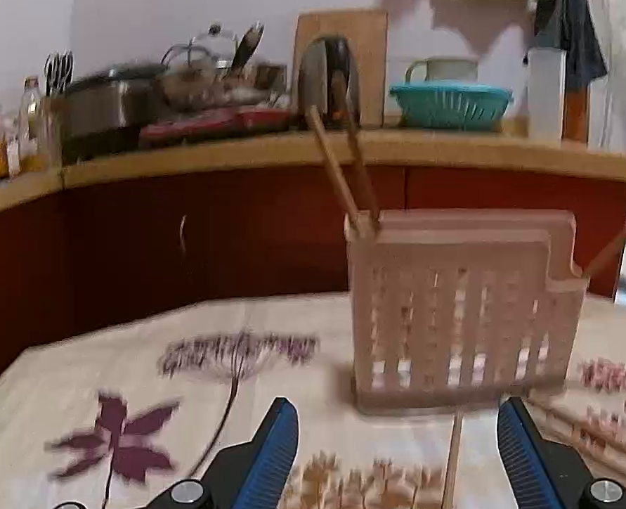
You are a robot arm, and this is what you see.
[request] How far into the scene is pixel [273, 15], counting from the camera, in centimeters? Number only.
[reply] 113.5
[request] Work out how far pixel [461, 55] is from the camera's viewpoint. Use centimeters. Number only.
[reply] 103.6
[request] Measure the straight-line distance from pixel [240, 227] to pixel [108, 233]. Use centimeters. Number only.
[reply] 31.0
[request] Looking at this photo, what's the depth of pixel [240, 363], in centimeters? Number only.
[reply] 40.1
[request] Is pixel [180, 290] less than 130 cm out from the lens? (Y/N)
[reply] Y
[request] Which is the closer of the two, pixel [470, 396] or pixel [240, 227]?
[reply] pixel [470, 396]
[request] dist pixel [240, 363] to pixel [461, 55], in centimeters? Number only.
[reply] 101.2
